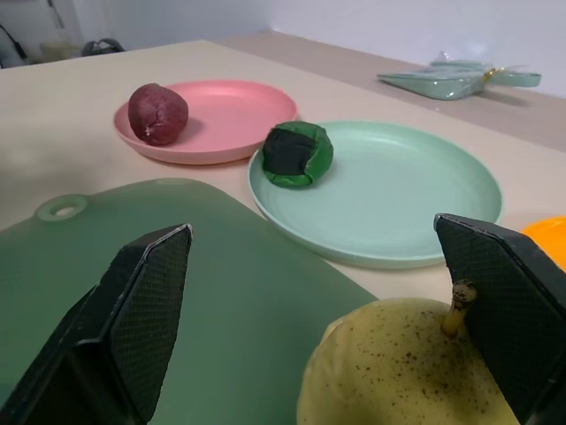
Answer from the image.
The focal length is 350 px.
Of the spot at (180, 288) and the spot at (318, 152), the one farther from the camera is the spot at (318, 152).
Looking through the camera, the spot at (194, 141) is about 14.2 inches away.
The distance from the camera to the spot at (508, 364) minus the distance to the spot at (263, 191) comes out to -8.2 inches.
